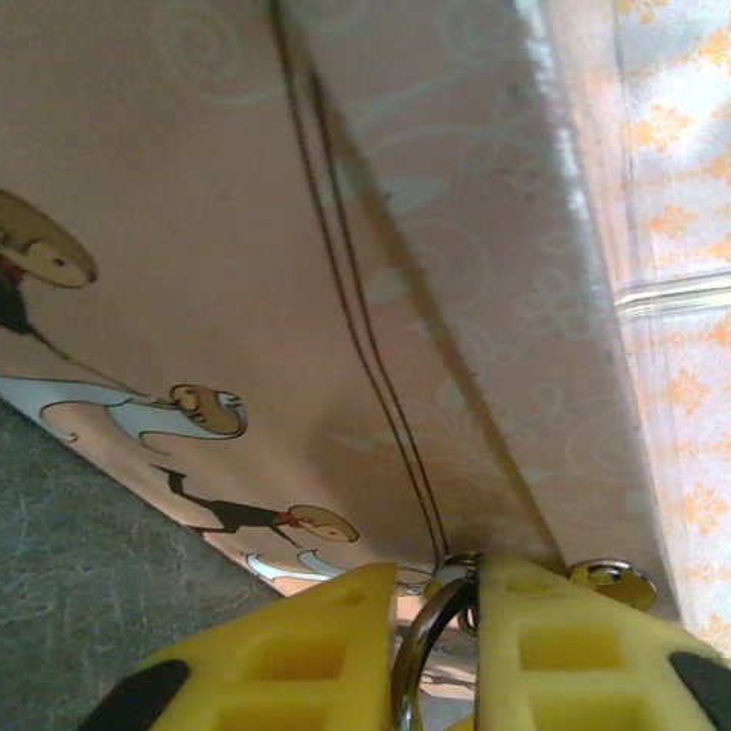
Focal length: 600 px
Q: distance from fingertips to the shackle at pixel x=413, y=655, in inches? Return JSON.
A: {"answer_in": 0.6}
